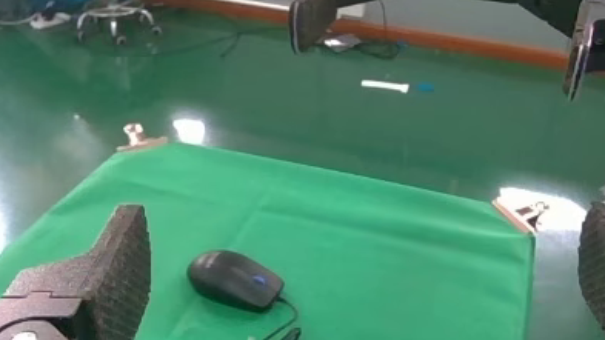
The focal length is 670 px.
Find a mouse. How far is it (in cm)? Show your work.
Position in the image: (234, 279)
Edge pixels: (189, 264), (281, 295)
Size in pixels = √((281 - 189)² + (295 - 264)²) = 97 px
True size ≈ 10.1 cm
Depth = focal length · true size / size in pixels = 670 · 10.1 / 97 = 69.8 cm
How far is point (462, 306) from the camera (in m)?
0.707
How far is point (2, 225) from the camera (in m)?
2.031
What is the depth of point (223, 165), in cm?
90.8
